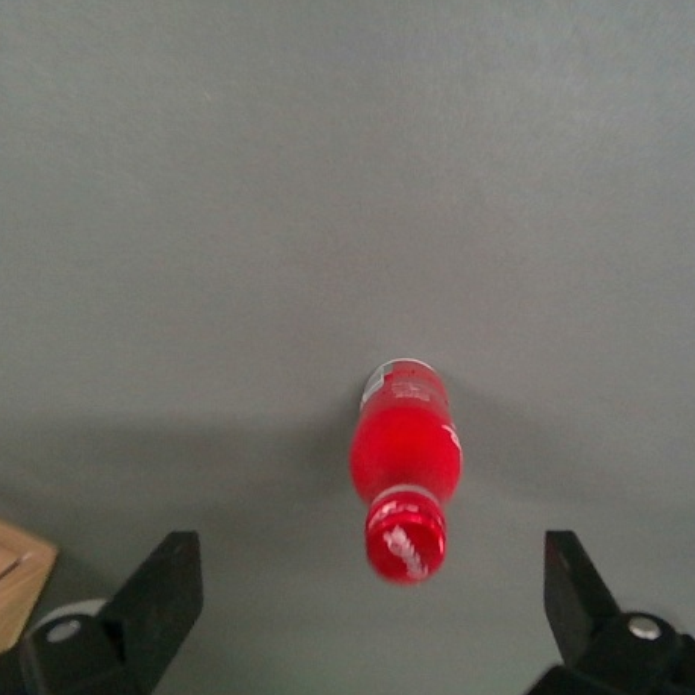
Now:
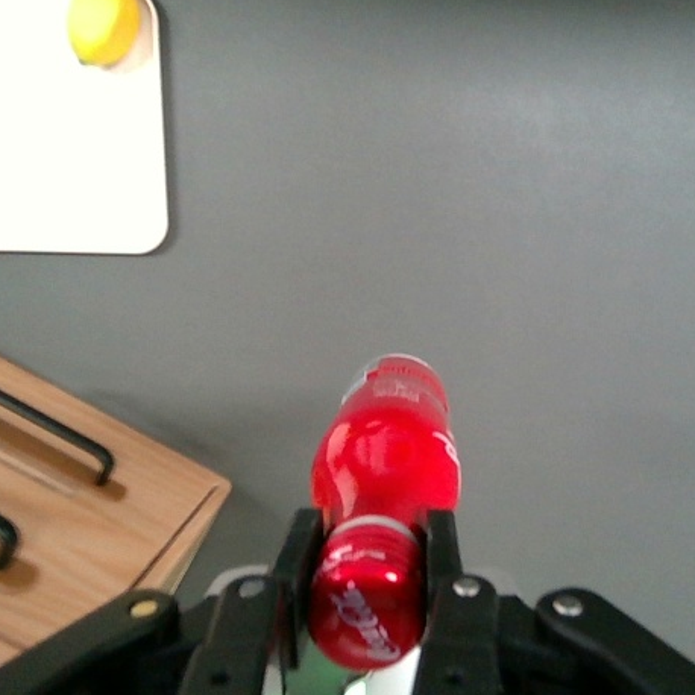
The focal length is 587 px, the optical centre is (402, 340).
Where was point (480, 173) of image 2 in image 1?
out of view
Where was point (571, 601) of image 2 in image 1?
on the gripper
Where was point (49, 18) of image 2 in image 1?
out of view
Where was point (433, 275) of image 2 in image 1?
[387, 155]
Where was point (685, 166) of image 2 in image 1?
out of view
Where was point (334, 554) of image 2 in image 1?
moved
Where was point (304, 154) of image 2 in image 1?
out of view
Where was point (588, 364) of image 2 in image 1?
[666, 306]
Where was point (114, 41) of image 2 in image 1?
out of view
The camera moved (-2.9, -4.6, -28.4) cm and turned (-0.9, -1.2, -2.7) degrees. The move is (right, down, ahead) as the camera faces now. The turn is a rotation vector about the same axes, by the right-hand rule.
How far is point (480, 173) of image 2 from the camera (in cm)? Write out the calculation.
In image 1: out of view, so can't triangulate
Depth ≈ 61.7 cm
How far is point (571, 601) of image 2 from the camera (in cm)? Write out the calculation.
In image 1: it moves with the camera, so can't triangulate
Depth ≈ 10.0 cm
